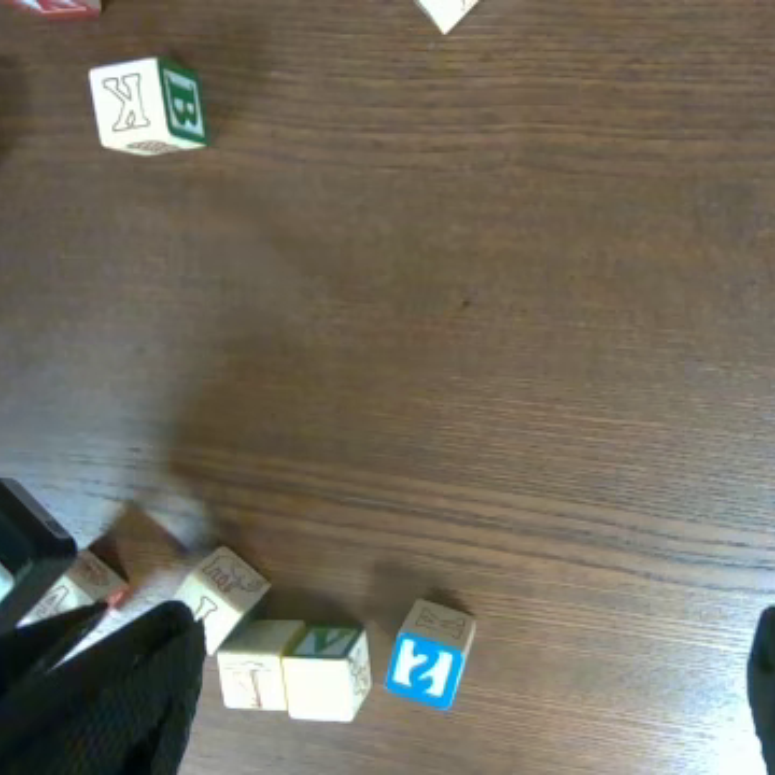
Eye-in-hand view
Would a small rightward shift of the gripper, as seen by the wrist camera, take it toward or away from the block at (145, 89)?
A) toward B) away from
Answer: B)
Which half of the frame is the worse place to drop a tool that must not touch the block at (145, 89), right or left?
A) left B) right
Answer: A)
